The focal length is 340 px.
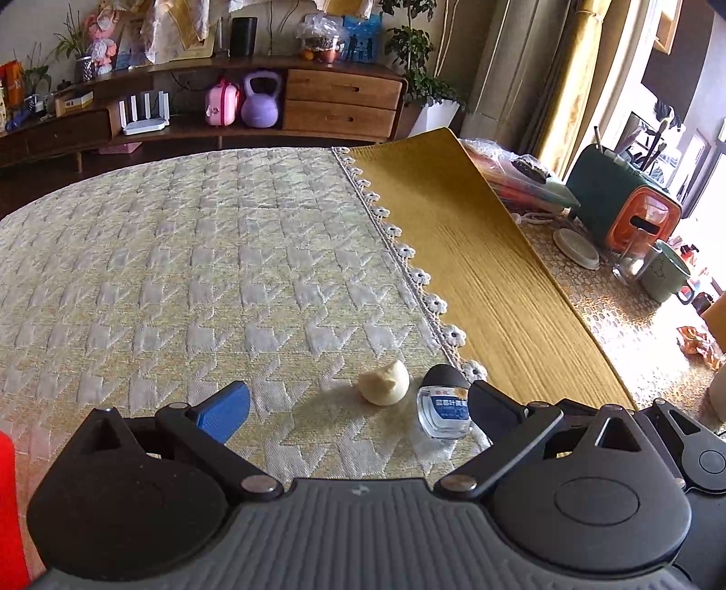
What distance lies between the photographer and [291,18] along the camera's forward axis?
119.8cm

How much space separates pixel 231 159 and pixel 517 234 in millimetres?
385

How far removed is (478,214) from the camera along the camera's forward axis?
1.325ft

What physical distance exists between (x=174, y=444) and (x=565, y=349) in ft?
1.04

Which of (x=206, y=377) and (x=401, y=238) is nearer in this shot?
(x=206, y=377)

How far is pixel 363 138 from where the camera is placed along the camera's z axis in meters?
1.42

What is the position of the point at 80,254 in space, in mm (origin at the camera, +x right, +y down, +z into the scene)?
(-273, -47, 248)

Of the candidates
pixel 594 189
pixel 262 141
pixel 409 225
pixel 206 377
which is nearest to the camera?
pixel 206 377

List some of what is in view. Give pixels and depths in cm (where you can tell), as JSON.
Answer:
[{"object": "green mug", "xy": [667, 272]}, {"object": "mustard cloth", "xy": [477, 253], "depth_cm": 35.2}, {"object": "round lid", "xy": [576, 248], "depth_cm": 40.8}, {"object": "patterned cloth", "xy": [204, 253], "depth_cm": 27.7}, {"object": "wooden sideboard", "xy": [340, 100], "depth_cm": 127.4}]

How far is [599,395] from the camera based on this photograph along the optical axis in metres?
0.24

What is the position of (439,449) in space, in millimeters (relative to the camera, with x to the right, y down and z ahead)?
(50, 92, 196)

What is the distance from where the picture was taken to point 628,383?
26.4 cm

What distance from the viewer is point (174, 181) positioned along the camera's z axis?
352mm

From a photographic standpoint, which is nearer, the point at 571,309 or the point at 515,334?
the point at 515,334

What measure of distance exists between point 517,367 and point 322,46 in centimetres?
151.6

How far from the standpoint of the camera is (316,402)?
206 mm

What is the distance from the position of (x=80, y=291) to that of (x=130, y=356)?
97mm

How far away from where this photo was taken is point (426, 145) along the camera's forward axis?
0.46 metres
